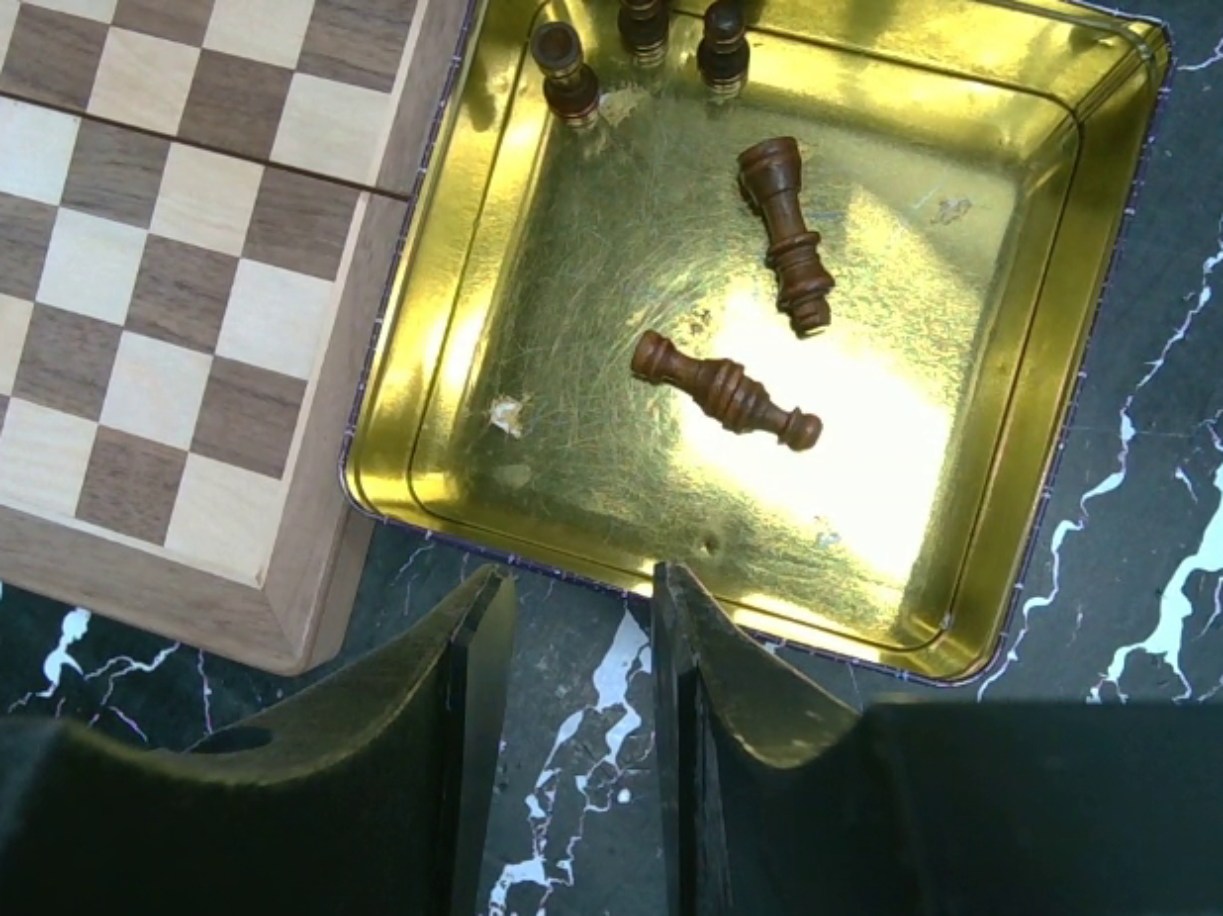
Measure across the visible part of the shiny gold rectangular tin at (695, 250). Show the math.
Real size ≈ 17.0 cm
Opposite edges: (431, 173), (1076, 363)
Apparent size = sqrt((1076 - 431)^2 + (363 - 173)^2) = 672 px
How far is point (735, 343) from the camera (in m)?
0.258
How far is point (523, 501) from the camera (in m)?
0.264
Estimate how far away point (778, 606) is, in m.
0.256
